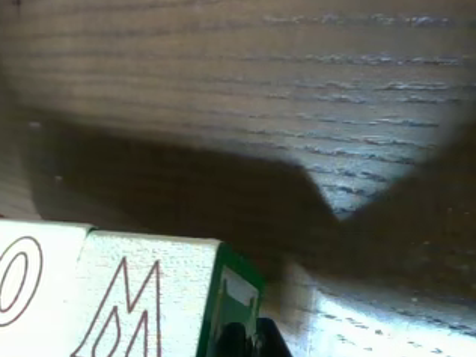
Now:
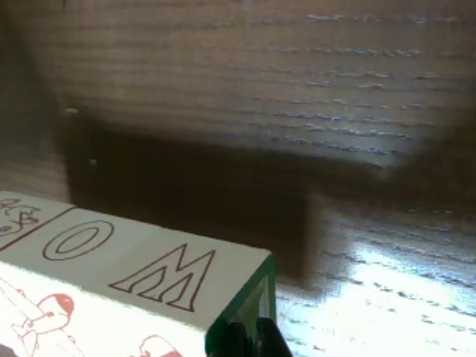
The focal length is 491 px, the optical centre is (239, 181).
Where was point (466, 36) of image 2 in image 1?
[440, 40]
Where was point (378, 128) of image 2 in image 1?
[345, 146]
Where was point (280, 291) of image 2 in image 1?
hidden
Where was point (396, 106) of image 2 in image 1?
[364, 121]
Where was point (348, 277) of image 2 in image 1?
[320, 311]
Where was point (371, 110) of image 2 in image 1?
[336, 126]
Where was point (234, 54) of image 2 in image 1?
[188, 63]
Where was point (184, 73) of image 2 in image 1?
[139, 84]
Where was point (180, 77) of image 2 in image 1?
[135, 89]
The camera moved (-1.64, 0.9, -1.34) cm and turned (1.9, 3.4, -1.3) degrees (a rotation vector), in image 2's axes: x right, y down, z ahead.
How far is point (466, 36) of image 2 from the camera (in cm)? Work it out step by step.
Match in image 1: (440, 40)
Lens distortion: small
With the camera's turn undone = (440, 40) rotated by (-1.9, -3.4, 1.3) degrees = (408, 64)
Parallax in x = 408 - 466 = -58 px
Pixels from centre = 408 - 239 = 169 px
Depth = (focal length * move right - pixels from centre * move ahead) / parallax = (491 * (-1.64) - 169 * (-1.34)) / (-58) = (-805.24 - (-226.46)) / (-58) = -578.78 / (-58) = 10.0 cm
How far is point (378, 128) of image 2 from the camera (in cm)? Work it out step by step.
Match in image 1: (345, 146)
Lens distortion: small
With the camera's turn undone = (345, 146) rotated by (-1.9, -3.4, 1.3) degrees = (315, 165)
Parallax in x = 315 - 378 = -63 px
Pixels from centre = 315 - 239 = 76 px
Depth = (focal length * move right - pixels from centre * move ahead) / parallax = (491 * (-1.64) - 76 * (-1.34)) / (-63) = (-805.24 - (-101.84)) / (-63) = -703.4 / (-63) = 11.2 cm
